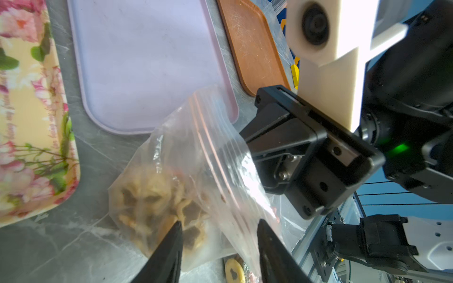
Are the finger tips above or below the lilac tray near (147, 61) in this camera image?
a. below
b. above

a.

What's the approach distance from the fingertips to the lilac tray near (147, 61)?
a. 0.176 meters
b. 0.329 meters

a.

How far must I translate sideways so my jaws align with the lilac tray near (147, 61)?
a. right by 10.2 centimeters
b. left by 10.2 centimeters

b.

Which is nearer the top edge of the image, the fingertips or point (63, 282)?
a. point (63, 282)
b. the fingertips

b.

